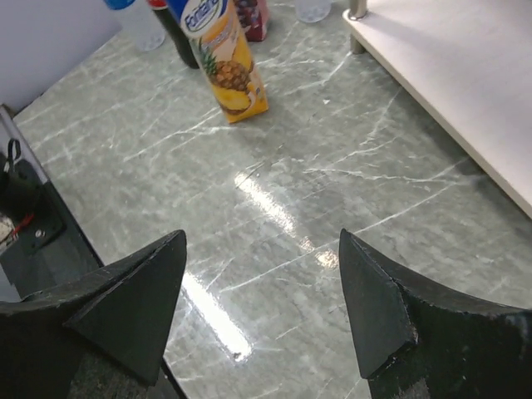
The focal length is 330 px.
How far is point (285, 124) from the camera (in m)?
0.511
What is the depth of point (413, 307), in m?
0.070
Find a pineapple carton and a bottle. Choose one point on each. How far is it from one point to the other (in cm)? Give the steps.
Pineapple carton: at (209, 22), depth ≈ 37.5 cm
Bottle: at (134, 14), depth ≈ 59.7 cm
Difference in the image plane ≈ 22.8 cm
Depth difference = 59.7 - 37.5 = 22.2 cm
Total distance = sqrt(difference in the image plane^2 + depth difference^2) = sqrt(22.8^2 + 22.2^2) = 31.8 cm
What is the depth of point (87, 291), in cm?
8.0
